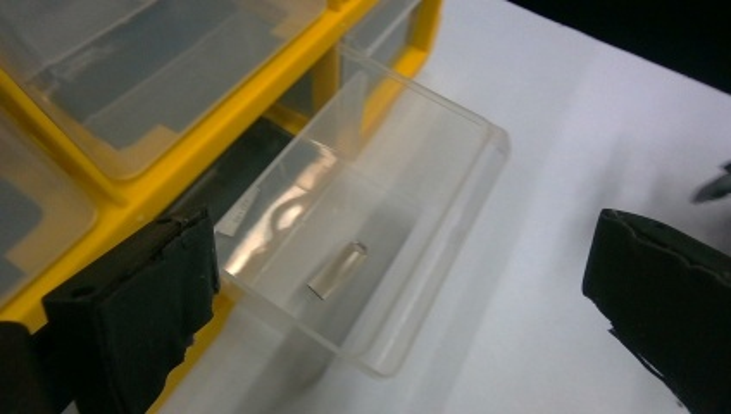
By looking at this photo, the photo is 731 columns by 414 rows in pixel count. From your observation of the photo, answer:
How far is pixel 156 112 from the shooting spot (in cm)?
11.9

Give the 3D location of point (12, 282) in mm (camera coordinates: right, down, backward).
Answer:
(-92, 20, -97)

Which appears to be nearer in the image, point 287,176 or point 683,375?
point 683,375

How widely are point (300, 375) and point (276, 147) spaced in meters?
0.146

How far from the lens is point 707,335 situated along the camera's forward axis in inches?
2.43

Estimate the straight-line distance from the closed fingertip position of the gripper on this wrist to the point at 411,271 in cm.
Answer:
2.3

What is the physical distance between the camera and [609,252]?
0.260 ft

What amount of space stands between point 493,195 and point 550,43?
7.55 inches

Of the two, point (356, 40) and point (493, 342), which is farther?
point (493, 342)

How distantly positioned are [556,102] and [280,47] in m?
0.264

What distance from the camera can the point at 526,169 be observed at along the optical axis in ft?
0.932

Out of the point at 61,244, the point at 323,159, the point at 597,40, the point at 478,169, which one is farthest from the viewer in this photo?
the point at 597,40

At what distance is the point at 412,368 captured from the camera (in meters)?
0.211

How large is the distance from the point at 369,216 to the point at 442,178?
0.058 meters

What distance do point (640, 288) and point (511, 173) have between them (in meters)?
0.220

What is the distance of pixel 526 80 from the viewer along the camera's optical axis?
33.1cm

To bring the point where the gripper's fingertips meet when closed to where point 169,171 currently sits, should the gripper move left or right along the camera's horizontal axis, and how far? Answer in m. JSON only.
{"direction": "left", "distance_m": 0.074}

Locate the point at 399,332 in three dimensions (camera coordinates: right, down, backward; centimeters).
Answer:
(1.1, 4.0, -12.0)

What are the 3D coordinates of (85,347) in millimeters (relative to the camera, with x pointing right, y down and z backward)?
(-41, 21, -54)

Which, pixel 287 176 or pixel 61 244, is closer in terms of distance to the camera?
pixel 61 244

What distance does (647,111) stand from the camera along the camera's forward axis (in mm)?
325

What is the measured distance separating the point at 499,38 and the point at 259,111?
0.962ft

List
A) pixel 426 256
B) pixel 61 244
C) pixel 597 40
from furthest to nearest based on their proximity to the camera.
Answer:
pixel 597 40 → pixel 426 256 → pixel 61 244

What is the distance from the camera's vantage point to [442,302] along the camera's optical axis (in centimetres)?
23.1

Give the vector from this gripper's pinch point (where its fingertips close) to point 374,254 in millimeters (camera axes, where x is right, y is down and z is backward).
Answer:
(-4, 23, -128)

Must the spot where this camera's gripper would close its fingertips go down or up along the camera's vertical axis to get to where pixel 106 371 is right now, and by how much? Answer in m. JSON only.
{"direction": "down", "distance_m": 0.017}

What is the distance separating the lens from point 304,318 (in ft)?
0.717
